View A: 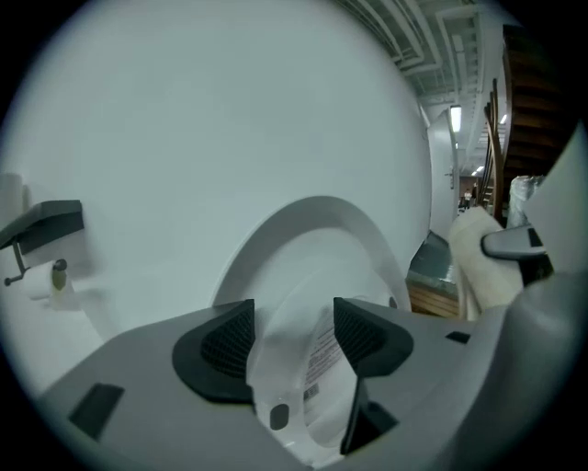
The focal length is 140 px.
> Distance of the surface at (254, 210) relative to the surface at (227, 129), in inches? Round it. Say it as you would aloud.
five inches
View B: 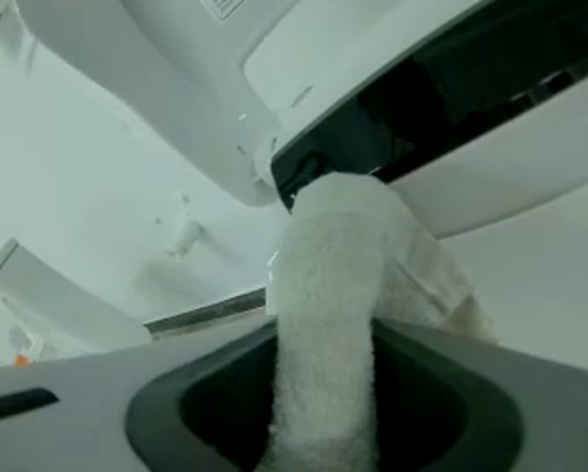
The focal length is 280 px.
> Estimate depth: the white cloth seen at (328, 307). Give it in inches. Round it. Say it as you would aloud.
four inches
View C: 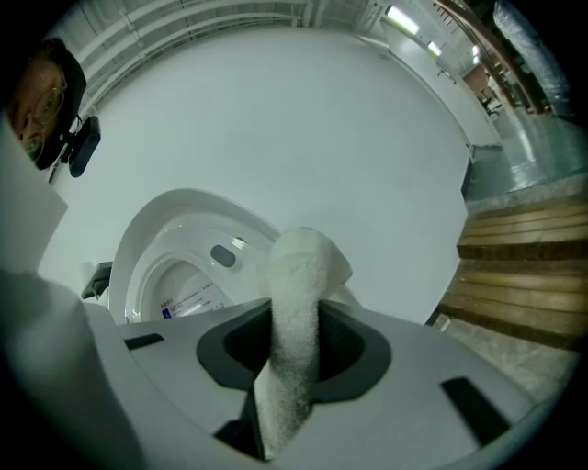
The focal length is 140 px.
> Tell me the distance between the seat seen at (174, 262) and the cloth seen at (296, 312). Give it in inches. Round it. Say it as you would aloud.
nine inches
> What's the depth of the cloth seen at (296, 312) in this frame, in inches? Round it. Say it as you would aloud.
four inches
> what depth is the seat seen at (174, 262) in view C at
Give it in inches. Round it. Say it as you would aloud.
seven inches
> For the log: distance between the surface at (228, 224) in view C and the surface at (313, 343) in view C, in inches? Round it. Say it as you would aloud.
eight inches
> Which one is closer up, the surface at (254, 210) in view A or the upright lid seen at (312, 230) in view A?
the upright lid seen at (312, 230) in view A
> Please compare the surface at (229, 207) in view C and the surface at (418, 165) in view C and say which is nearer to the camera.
the surface at (229, 207) in view C
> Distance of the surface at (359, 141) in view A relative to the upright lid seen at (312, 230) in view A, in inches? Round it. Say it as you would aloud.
thirteen inches
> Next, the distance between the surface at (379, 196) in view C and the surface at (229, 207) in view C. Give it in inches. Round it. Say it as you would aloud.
sixteen inches
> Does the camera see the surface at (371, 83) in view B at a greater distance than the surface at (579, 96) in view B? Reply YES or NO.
YES
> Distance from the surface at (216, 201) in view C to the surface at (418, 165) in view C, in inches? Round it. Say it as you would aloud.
twenty-nine inches
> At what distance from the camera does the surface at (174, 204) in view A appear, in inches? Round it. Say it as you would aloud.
five inches
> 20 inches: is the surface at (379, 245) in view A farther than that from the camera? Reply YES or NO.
NO
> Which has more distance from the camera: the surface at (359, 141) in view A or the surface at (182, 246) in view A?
the surface at (359, 141) in view A
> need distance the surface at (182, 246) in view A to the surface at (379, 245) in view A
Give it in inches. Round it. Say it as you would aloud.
eleven inches
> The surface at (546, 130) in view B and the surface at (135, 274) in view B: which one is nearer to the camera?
the surface at (546, 130) in view B
